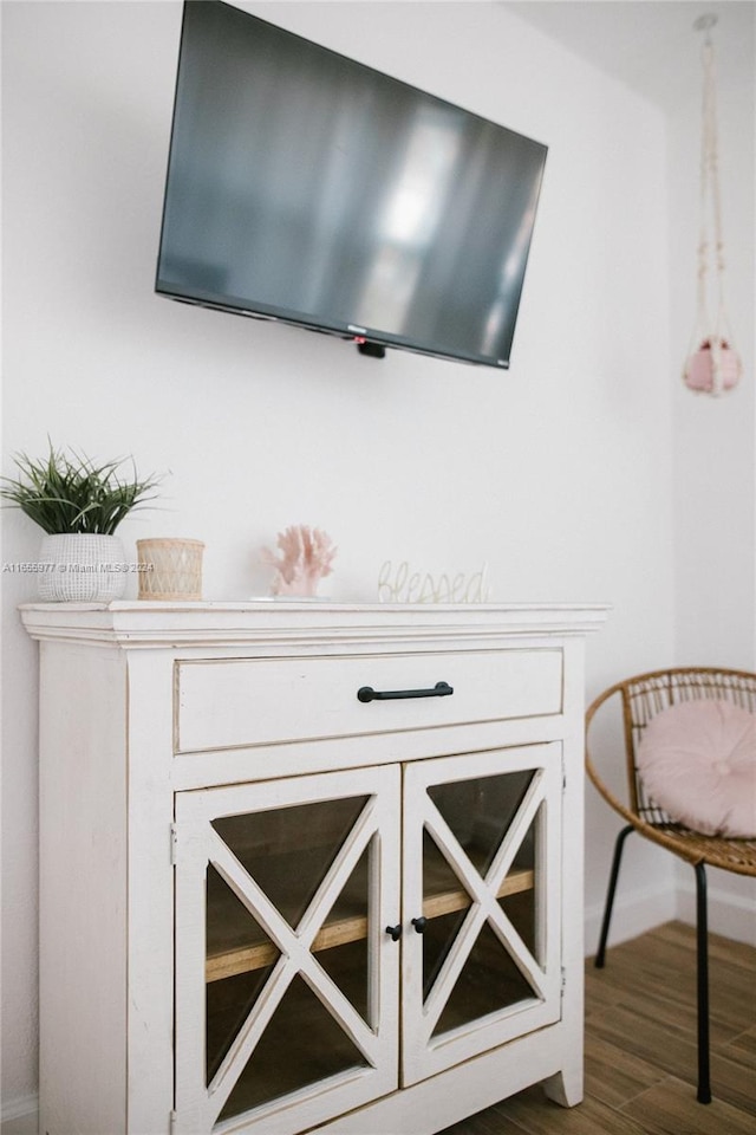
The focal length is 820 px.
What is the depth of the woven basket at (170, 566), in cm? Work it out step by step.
Endpoints: (137, 559), (203, 559)
Real size ≈ 10.5 cm
Size in the image = 203 - 137 = 66 px
Depth = focal length × real size / size in the image = 820 × 10.5 / 66 = 130.5 cm
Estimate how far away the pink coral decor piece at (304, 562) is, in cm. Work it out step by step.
Endpoints: (299, 525), (299, 599)
Real size ≈ 14.3 cm
Size in the image = 599 - 525 = 74 px
Depth = focal length × real size / size in the image = 820 × 14.3 / 74 = 158.5 cm
